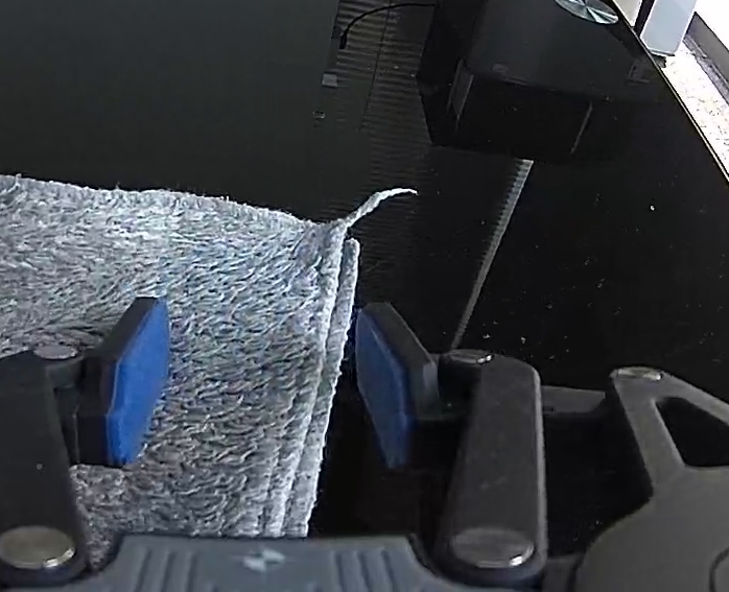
What depth would a depth sensor at the camera report for the spot at pixel (273, 174)? (in centimeters) A rough figure will do.
Somewhere near 23 cm.
how far away is the spot at pixel (46, 176) from the camera in this shot
(in centimeters) A rough figure will do.
Its depth is about 20 cm.
camera to the spot at pixel (665, 48) distance pls
(in centimeters) A rough figure will do.
About 153 cm.
Can you see whether the spot at pixel (423, 448) or the spot at pixel (493, 83) is farther from the camera?
That would be the spot at pixel (493, 83).
